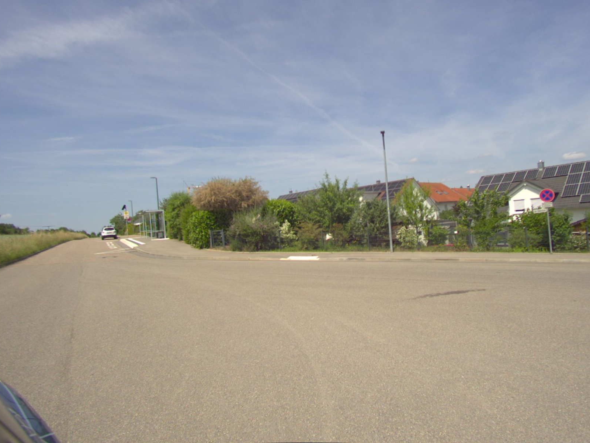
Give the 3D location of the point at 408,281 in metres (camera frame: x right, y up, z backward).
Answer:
(3.10, -1.60, -9.99)

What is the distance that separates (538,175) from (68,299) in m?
39.5

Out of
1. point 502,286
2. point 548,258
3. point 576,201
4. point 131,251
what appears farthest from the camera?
point 576,201

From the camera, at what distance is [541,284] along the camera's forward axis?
8.97 metres

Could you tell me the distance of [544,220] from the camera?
18.4 metres

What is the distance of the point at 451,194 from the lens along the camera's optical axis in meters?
71.2

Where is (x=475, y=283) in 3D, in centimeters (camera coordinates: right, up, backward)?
(480, -159, -962)

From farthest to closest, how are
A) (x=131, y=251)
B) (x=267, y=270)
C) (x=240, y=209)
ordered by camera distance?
1. (x=131, y=251)
2. (x=240, y=209)
3. (x=267, y=270)

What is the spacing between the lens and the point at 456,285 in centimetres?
914

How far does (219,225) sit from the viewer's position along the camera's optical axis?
23501 millimetres

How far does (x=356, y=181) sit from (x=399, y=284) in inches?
656

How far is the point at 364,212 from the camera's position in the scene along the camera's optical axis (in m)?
20.2

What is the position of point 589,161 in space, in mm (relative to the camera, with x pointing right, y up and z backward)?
(26500, 5235, -32204)

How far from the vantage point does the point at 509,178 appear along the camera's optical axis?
36.8 meters

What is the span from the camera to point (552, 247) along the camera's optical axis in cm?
1748

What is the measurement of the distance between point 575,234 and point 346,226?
41.3 feet

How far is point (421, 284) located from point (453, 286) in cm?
80

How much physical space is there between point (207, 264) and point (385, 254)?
8.57 metres

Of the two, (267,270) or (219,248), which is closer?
(267,270)

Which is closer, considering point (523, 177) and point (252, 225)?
point (252, 225)

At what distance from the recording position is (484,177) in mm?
39464

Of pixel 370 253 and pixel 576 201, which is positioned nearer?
pixel 370 253

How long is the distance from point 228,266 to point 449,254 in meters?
10.4
